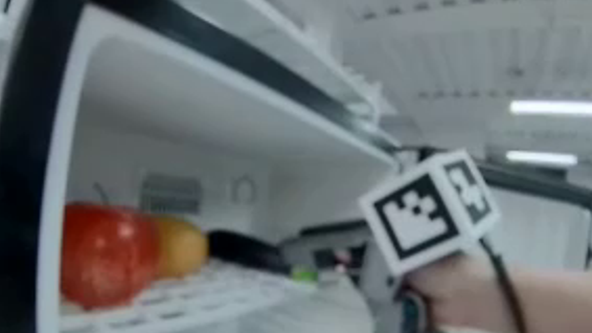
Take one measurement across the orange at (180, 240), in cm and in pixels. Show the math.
Physical size: about 5.3 cm
Opposite edges: (179, 219), (184, 277)
Apparent size = sqrt((184 - 179)^2 + (277 - 219)^2) = 58 px
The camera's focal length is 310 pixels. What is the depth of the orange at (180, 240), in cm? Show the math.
Depth = focal length * physical size / apparent size = 310 * 5.3 / 58 = 28.3 cm
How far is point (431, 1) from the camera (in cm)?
216.9
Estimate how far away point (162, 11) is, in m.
0.128
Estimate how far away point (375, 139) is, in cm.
32.9
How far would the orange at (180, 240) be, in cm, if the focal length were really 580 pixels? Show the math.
Depth = focal length * physical size / apparent size = 580 * 5.3 / 58 = 53.0 cm
